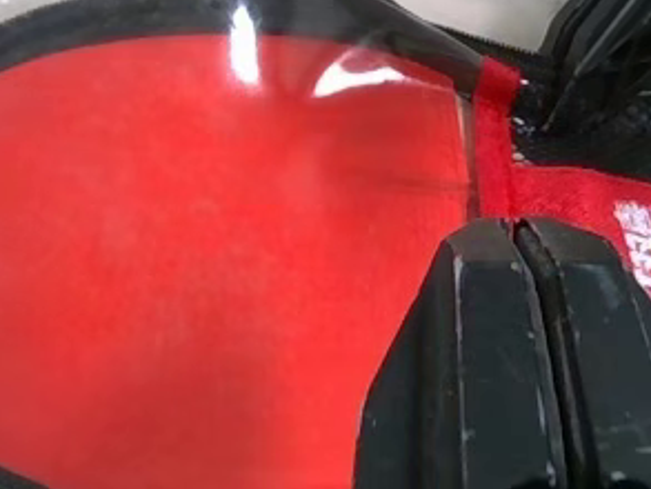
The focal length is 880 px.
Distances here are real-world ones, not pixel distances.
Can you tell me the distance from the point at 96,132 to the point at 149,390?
0.072m

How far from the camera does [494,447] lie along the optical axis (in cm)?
6.1

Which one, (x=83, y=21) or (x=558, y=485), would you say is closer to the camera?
(x=558, y=485)

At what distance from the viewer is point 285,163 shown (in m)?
0.230

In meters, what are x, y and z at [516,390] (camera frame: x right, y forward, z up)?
(0.014, 0.064, -0.011)

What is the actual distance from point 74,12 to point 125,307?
0.299 feet

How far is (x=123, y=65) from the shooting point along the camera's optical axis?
0.238 meters

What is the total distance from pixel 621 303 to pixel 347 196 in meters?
0.156

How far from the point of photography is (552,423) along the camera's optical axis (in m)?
0.062

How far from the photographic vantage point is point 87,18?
0.243 meters

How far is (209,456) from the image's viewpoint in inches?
7.09

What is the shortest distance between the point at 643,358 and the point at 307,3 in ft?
0.668

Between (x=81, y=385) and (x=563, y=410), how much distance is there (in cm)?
13.9

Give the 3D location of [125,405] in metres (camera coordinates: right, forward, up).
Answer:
(-0.039, 0.184, -0.032)

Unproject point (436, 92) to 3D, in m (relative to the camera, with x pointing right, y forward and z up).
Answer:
(0.031, 0.239, 0.042)

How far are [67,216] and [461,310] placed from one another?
0.157m

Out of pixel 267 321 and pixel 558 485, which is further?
pixel 267 321

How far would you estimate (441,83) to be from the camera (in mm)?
240

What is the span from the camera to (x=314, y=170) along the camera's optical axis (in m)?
0.229

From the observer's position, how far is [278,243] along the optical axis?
8.59 inches

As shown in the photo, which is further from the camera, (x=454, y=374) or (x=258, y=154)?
(x=258, y=154)
